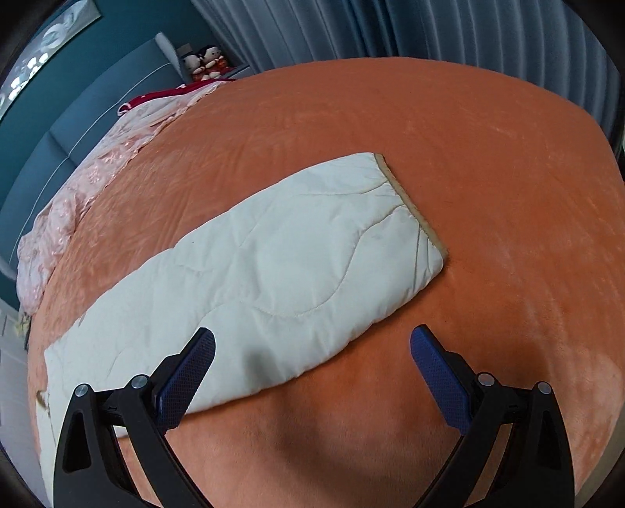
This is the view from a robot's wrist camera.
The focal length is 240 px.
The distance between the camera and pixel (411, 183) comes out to 17.3 cm.
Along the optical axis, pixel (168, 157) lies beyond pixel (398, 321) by 34.6 cm.
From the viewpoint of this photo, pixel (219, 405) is 13.2 cm away.
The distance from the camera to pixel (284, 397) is 12.4 cm.
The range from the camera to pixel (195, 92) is 84.1 cm.
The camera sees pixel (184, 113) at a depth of 77.9 cm.
